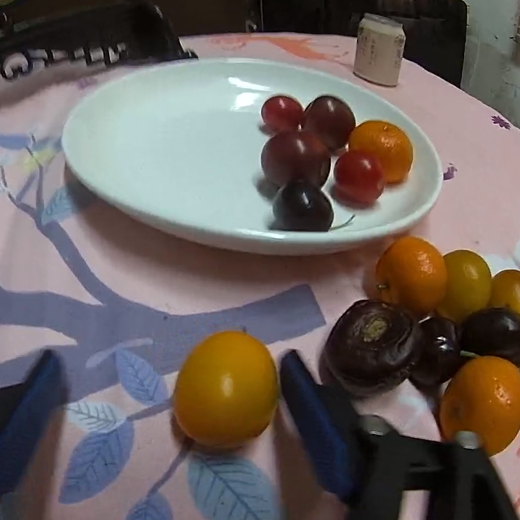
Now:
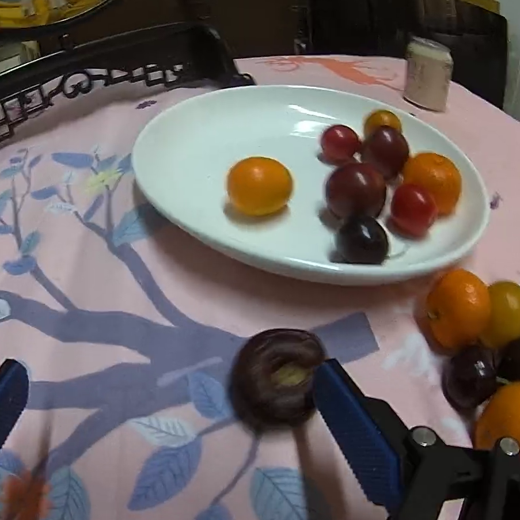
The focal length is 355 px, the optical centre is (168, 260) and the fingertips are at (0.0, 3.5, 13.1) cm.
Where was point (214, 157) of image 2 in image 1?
[151, 132]
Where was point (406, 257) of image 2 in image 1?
[352, 225]
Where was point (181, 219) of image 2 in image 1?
[109, 193]
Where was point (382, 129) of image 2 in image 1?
[325, 97]
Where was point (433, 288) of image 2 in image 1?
[383, 257]
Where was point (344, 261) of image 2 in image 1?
[281, 229]
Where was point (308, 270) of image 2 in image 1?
[243, 240]
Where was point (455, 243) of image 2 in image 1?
[405, 210]
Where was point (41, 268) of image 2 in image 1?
out of view
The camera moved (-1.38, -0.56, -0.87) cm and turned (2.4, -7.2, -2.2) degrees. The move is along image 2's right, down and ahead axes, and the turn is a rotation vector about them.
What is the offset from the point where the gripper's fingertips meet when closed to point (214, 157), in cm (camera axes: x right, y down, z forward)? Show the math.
In image 1: (151, 132)
Lens distortion: too large to triangulate
Depth ≈ 26.9 cm
Right of the camera ≈ 3.6 cm
Down from the camera ≈ -8.1 cm
Offset = (right, down, depth) - fingertips = (3.6, -8.1, 26.9) - (0.0, 3.5, 13.1) = (3.6, -11.6, 13.8) cm
Would the fingertips close on that exact spot? no
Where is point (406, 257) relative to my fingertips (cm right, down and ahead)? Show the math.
In image 1: (352, 225)
Lens distortion: too large to triangulate
Depth ≈ 16.8 cm
Right of the camera ≈ 13.5 cm
Down from the camera ≈ -0.2 cm
Offset = (right, down, depth) - fingertips = (13.5, -0.2, 16.8) - (0.0, 3.5, 13.1) = (13.5, -3.7, 3.7) cm
Would the fingertips close on that exact spot? no
